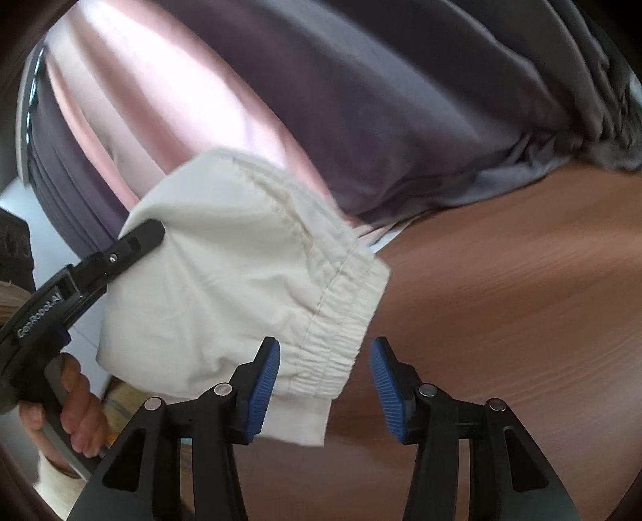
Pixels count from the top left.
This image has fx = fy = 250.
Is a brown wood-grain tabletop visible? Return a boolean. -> True
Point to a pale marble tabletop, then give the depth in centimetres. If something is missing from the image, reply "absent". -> absent
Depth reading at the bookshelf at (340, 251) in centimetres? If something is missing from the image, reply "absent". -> absent
